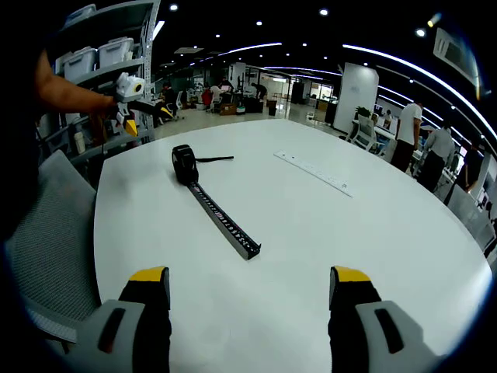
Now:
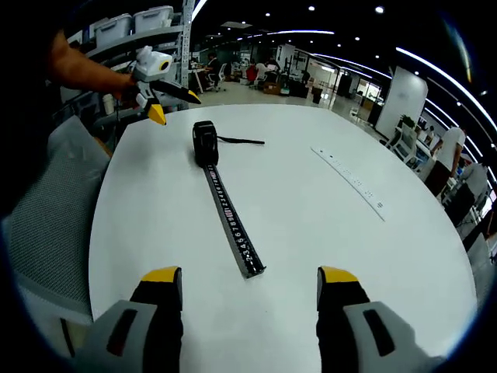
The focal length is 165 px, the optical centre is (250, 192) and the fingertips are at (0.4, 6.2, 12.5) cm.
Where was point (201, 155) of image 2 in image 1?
[183, 175]
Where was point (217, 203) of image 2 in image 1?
[207, 210]
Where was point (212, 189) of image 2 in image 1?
[199, 200]
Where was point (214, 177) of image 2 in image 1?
[199, 190]
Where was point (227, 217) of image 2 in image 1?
[219, 217]
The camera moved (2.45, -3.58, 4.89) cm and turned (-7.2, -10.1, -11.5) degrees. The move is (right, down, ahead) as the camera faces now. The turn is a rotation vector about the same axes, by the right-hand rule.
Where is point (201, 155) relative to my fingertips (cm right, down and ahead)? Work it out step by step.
Match in image 1: (183, 175)
Lens distortion: too large to triangulate
Estimated depth ~ 32.0 cm
Right of the camera ~ -10.0 cm
Down from the camera ~ -7.4 cm
From the fingertips = (right, down, depth) - fingertips = (-10.0, -7.4, 32.0) - (0.4, 6.2, 12.5) = (-10.4, -13.6, 19.5) cm
Would closing now pinch that exact spot? no
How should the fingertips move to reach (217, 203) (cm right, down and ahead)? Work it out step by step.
Match in image 1: (207, 210)
Lens distortion: small
Corrected for the turn = (207, 210) rotated by (7.2, 10.1, 11.5) degrees = (236, 183)
Parallax in y = 183 - 203 = -20 px
Pixels from centre = 183 - 192 = -9 px
Depth = (focal length * move down - pixels from centre * move ahead) / parallax = (165 * (-3.58) - (-9) * 4.89) / (-20) = (-590.7 - (-44.01)) / (-20) = -546.69 / (-20) = 27.3 cm
Right of the camera ~ -5.6 cm
Down from the camera ~ 2.0 cm
From the fingertips = (right, down, depth) - fingertips = (-5.6, 2.0, 27.3) - (0.4, 6.2, 12.5) = (-6.0, -4.2, 14.8) cm
Would closing now pinch that exact spot? no
